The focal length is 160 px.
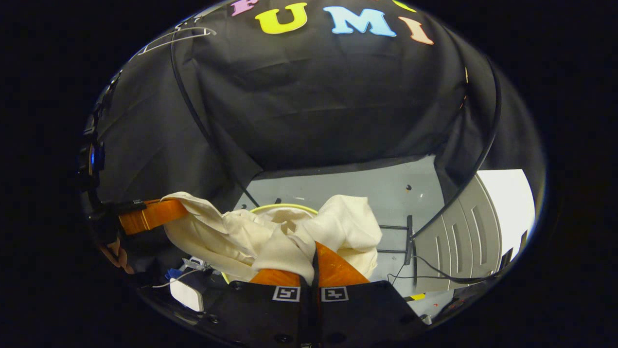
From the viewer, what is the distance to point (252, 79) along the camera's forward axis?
0.660 metres

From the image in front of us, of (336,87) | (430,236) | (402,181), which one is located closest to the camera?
(430,236)

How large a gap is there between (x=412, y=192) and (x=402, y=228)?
0.952ft

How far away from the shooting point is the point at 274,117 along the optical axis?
836 millimetres

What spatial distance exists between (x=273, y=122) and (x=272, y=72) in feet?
1.137

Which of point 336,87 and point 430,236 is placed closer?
point 430,236

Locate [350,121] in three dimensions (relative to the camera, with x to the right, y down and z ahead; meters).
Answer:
(0.238, -0.345, 0.832)

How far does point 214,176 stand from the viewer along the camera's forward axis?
85.0 centimetres

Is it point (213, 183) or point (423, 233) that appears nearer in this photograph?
point (423, 233)

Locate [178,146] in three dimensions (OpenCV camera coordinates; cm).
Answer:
(-72.0, -17.7, 62.1)

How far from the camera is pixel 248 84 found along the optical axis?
685 mm

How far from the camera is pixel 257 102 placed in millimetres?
768

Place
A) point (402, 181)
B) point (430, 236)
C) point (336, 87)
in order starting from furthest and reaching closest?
point (402, 181), point (336, 87), point (430, 236)

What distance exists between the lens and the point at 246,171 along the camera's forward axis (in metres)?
1.069

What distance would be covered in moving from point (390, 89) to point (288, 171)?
0.913 meters

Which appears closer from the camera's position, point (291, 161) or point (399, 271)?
point (399, 271)

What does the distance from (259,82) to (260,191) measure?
817 mm

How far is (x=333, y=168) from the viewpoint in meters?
1.075

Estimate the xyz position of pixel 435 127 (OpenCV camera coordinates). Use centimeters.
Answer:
(87.5, -37.5, 76.4)

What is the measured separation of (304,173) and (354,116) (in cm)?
54.9

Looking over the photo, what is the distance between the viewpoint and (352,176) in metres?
1.011

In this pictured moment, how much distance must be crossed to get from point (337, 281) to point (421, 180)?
1114 millimetres

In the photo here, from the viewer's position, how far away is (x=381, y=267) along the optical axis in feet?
1.909
